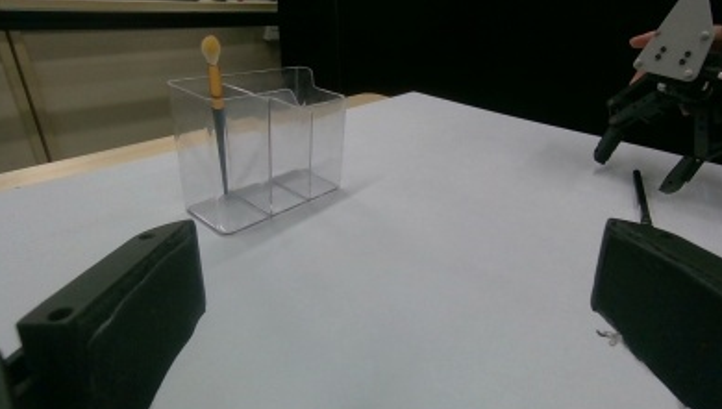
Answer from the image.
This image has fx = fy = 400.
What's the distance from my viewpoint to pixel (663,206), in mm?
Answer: 396 millimetres
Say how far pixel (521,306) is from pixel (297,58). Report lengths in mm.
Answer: 1395 millimetres
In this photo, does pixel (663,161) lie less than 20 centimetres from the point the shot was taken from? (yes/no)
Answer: No
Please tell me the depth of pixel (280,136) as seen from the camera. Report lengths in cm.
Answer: 29.5 centimetres
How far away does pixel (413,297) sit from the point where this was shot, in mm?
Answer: 253 millimetres
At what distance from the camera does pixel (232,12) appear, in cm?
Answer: 120.9 centimetres
